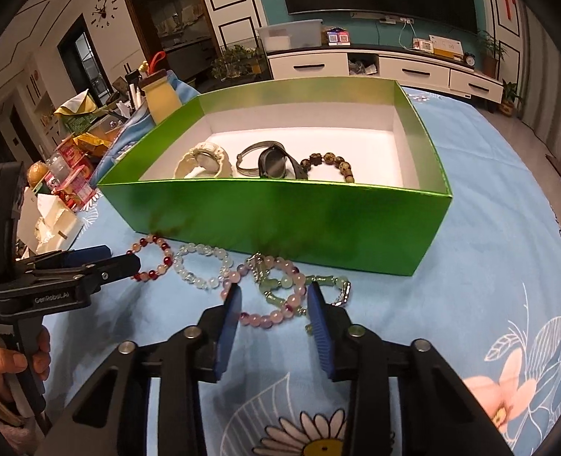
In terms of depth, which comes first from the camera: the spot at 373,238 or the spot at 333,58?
The spot at 373,238.
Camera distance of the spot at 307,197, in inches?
~4.2 inches.
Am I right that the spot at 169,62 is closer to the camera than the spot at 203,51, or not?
Yes.
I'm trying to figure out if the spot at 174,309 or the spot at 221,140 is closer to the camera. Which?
The spot at 174,309.
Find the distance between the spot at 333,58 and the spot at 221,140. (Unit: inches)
~61.6 inches.
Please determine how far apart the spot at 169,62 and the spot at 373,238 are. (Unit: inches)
~128.8 inches.
